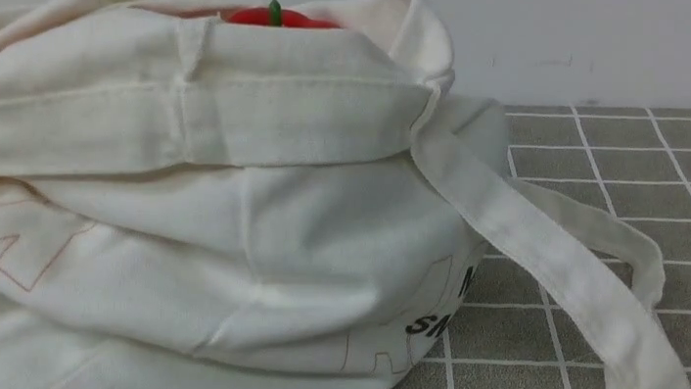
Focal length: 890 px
In this image, the depth of point (378, 364) is roughly 32.2 cm.
In camera coordinates, point (494, 278) has a depth of 41.1 cm.
In this image, the depth of point (6, 353) is roughly 27.8 cm.
The 3D distance between point (378, 364) and point (524, 290) comes to 11.1 cm.
Looking through the camera, point (123, 24) is about 27.6 cm away.
Out of point (140, 382) and point (524, 290), the one further from the camera is point (524, 290).
